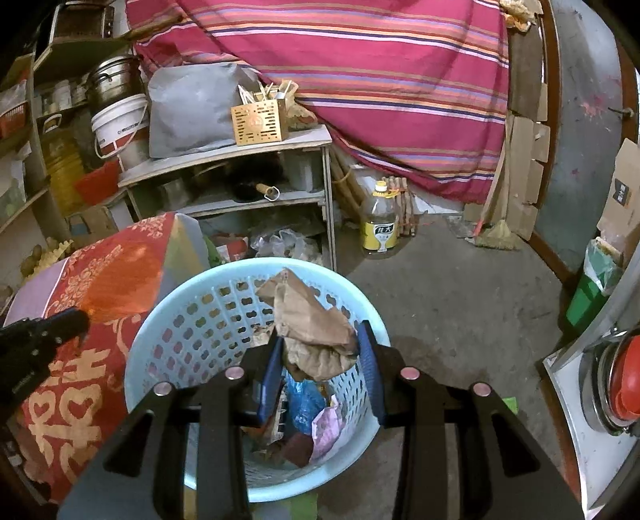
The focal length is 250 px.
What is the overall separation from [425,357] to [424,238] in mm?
677

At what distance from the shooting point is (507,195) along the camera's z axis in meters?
1.048

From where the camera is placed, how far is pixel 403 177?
110.2cm

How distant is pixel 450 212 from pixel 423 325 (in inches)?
33.63

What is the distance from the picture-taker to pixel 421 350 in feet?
2.340

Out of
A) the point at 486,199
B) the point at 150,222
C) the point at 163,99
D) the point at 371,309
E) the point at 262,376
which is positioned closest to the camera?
the point at 262,376

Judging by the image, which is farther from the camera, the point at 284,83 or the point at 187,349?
the point at 284,83

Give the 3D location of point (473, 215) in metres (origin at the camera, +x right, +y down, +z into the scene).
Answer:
(0.897, -0.278, 1.231)

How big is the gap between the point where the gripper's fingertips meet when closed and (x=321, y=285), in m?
0.140

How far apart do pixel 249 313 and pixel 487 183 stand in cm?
140.5

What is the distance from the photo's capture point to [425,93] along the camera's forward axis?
0.812m

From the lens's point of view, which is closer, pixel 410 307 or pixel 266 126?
pixel 266 126

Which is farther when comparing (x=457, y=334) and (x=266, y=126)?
(x=457, y=334)

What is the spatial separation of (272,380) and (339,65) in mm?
1059

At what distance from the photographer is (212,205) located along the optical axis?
2.699ft

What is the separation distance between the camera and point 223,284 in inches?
10.99

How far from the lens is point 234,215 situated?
100.2cm

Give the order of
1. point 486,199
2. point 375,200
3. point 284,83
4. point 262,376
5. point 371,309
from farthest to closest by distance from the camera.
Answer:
point 486,199 → point 375,200 → point 284,83 → point 371,309 → point 262,376

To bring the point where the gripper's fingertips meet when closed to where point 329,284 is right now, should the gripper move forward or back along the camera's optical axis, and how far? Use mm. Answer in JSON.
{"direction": "forward", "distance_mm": 131}

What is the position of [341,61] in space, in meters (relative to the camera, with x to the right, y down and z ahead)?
(0.080, -0.795, 0.731)

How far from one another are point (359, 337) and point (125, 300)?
0.332 meters

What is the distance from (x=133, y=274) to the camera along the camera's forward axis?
1.014ft

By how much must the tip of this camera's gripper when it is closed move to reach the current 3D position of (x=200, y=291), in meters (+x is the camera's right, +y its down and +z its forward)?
(-0.143, -0.003, 0.135)

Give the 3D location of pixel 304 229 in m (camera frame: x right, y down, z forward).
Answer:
(-0.068, -0.139, 1.012)

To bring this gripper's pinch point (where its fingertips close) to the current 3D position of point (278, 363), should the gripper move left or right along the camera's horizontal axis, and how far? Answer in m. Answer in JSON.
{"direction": "left", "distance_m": 0.019}

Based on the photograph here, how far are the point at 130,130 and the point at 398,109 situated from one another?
3.773 ft

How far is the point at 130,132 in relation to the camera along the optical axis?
2.274 feet
